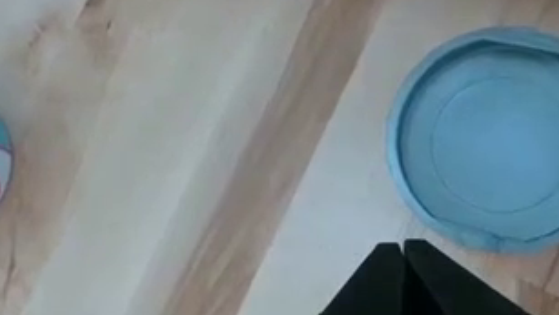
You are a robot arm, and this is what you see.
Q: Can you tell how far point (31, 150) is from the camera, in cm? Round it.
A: 28 cm.
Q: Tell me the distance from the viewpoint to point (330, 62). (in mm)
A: 239 mm.
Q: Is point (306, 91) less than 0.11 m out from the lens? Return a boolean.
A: False
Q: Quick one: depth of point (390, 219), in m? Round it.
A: 0.22 m.
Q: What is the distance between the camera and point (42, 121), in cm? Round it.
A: 28 cm.
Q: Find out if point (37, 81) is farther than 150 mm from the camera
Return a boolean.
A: True
